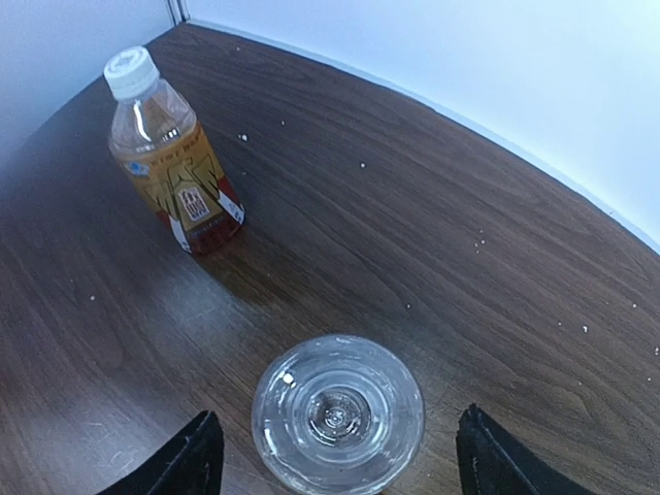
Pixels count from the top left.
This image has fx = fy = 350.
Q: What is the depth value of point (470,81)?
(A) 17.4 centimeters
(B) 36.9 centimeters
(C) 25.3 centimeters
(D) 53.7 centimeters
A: B
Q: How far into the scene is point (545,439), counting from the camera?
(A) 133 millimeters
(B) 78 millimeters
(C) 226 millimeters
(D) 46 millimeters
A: C
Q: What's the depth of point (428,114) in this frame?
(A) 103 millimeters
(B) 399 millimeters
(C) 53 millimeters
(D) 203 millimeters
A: B
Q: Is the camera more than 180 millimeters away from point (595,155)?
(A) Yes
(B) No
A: A
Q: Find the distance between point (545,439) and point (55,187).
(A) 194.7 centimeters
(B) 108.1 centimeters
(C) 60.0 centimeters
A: C
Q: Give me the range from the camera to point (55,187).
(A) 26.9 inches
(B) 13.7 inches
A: B
